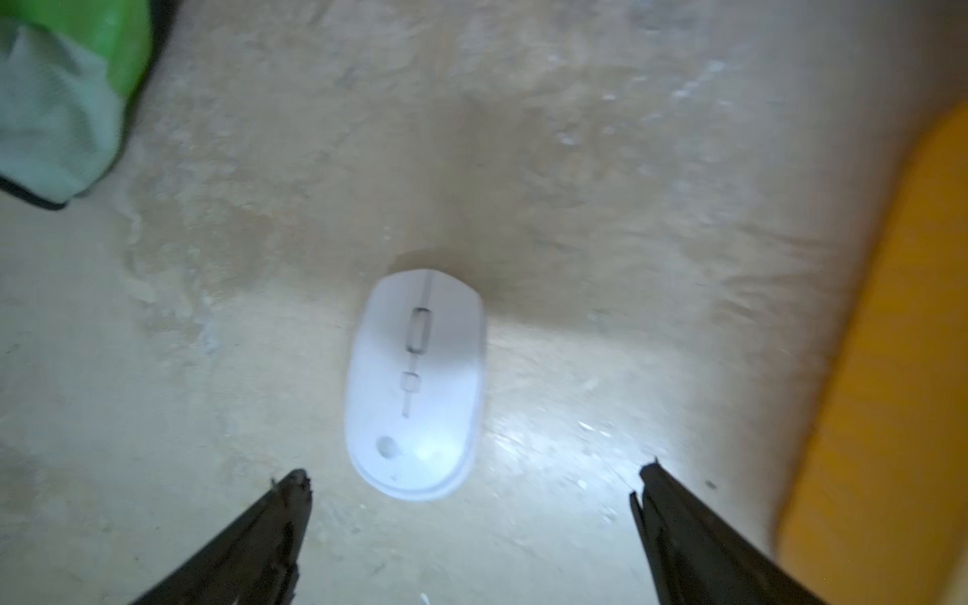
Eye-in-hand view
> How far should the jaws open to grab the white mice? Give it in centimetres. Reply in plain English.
That'd be about 5.8 cm.
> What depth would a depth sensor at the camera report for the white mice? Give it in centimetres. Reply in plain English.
Roughly 13.9 cm.
